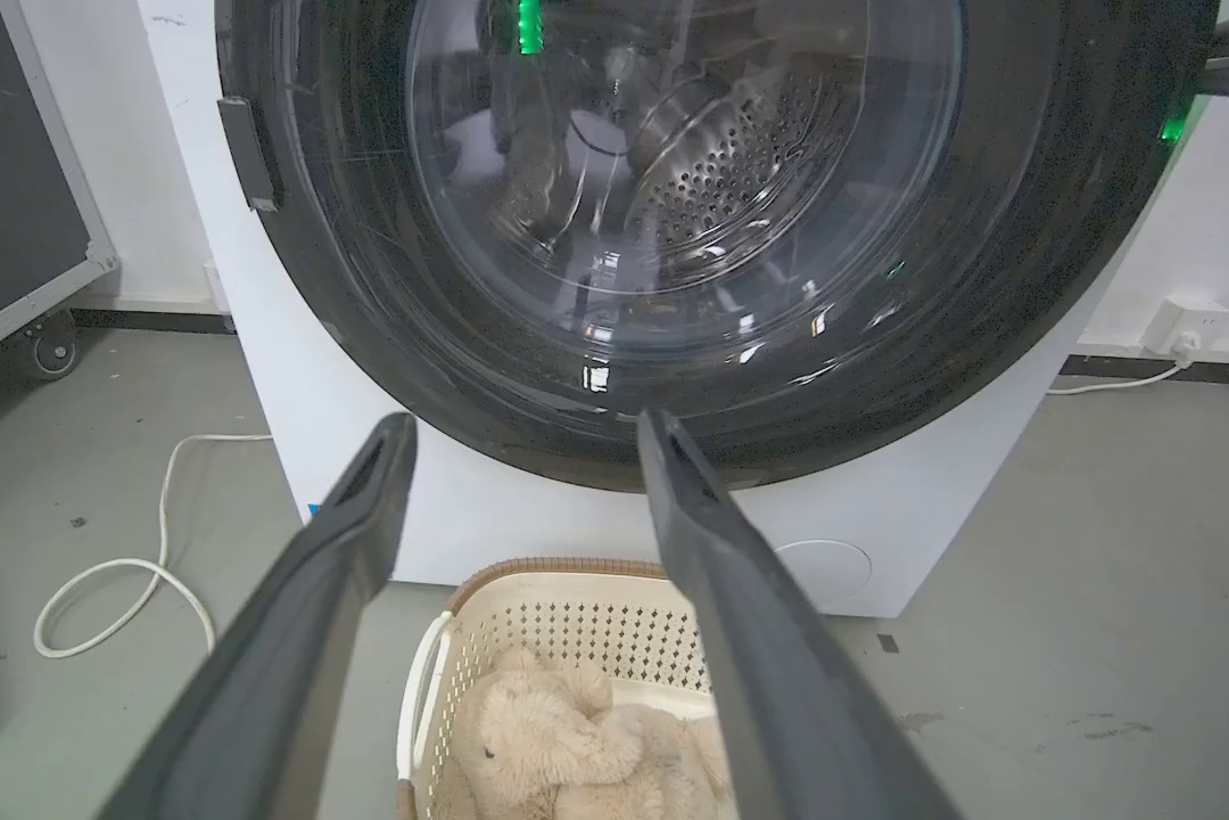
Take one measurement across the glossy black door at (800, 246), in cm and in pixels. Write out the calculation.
Real size ≈ 46.9 cm
Edge pixels: (275, 246), (1115, 246)
Size in pixels = 1115 - 275 = 840 px
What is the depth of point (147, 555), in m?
0.67
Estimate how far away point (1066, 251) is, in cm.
28.2
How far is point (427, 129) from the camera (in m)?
0.35
